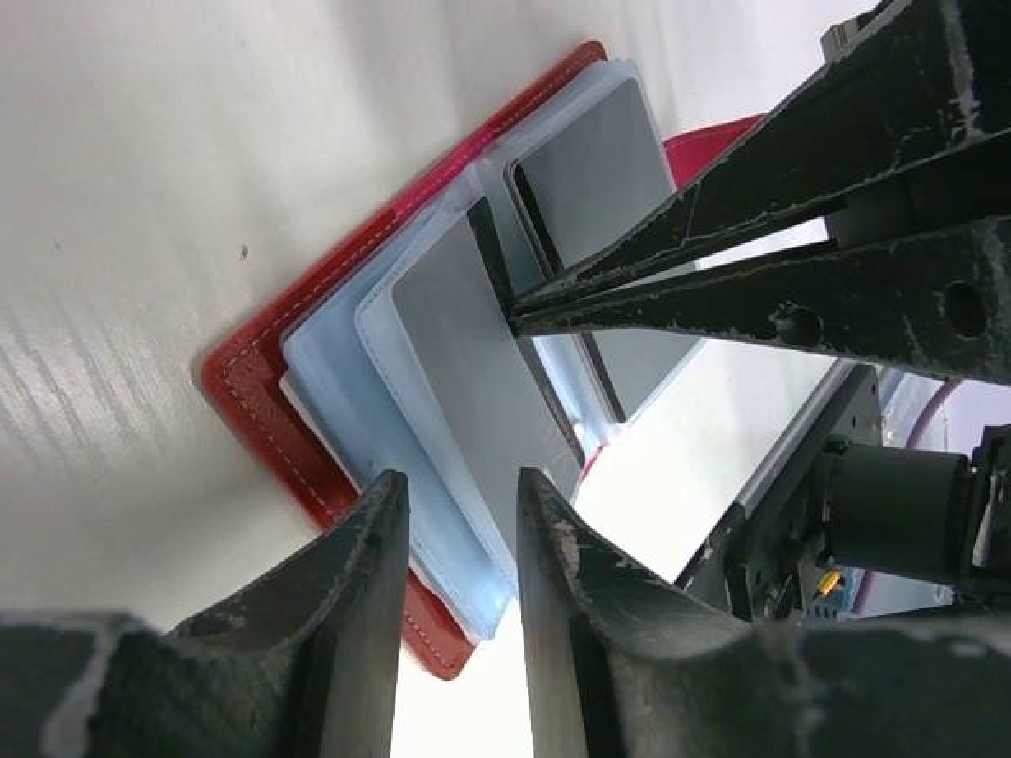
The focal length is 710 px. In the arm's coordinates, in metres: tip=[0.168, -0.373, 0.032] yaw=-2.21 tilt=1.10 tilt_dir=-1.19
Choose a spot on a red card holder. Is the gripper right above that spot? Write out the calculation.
Red card holder: at (242, 369)
Where the gripper would land: (387, 475)
Offset right in the picture: about -0.038 m
Offset up in the picture: about 0.025 m
Picture right, in the arm's axes = (cos(yaw), sin(yaw)) = (cos(-2.21), sin(-2.21)) = (-0.597, -0.803)
Picture up, in the arm's axes = (-sin(yaw), cos(yaw)) = (0.803, -0.597)
Move = offset right * picture right + offset up * picture up = -0.038 * (-0.597, -0.803) + 0.025 * (0.803, -0.597) = (0.043, 0.016) m
Target = tip + move = (0.168, -0.373) + (0.043, 0.016) = (0.211, -0.357) m
Distance to move = sqrt(0.043^2 + 0.016^2) = 0.046 m
Lined up (within 0.02 m)? 0.046 >= 0.02, so no
